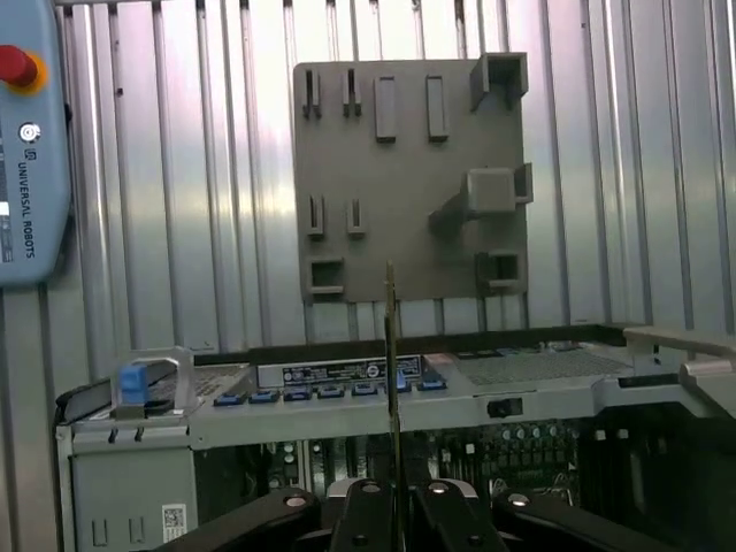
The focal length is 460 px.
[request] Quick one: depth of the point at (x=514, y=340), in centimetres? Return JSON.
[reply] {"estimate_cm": 40.4}
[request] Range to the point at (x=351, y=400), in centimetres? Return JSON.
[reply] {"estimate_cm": 25.9}
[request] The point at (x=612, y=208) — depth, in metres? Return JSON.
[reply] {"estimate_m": 0.425}
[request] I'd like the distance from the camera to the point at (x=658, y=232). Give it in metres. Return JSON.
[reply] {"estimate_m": 0.426}
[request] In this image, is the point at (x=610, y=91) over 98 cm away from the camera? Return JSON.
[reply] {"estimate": false}
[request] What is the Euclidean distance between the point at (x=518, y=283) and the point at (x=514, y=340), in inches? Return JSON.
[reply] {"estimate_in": 2.2}
